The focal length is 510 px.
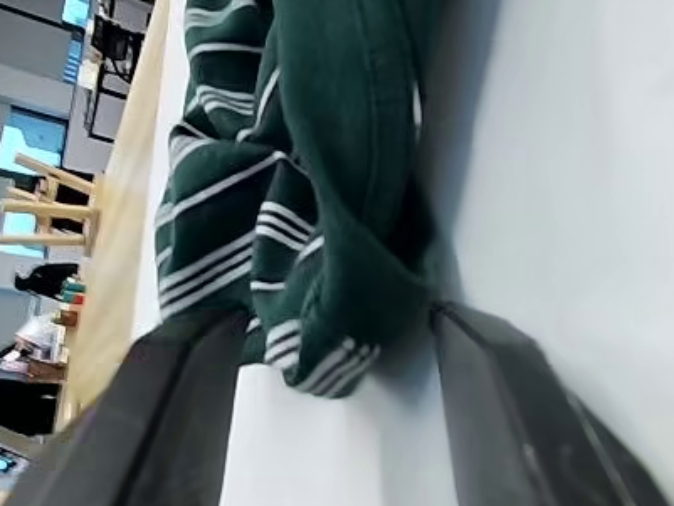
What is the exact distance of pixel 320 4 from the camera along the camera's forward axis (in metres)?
0.100

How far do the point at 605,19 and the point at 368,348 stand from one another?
68mm

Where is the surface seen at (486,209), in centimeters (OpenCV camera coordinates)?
(2.8, -0.8, 9.8)

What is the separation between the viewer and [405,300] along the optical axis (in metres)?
0.093

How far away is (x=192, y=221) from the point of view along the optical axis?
134 mm

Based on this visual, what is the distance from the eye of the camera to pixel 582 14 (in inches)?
3.53

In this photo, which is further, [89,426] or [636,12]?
[636,12]

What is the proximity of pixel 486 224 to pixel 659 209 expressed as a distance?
0.028m

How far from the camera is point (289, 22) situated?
10.2cm

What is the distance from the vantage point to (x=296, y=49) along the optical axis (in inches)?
4.00

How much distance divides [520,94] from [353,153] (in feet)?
0.107

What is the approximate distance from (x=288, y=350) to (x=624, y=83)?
0.242 ft

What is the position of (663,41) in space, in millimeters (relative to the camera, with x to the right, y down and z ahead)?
(49, -32, 80)

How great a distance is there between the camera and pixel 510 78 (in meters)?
0.099

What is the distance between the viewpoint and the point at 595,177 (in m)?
0.082

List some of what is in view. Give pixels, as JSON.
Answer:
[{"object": "T-shirt", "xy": [293, 160]}]
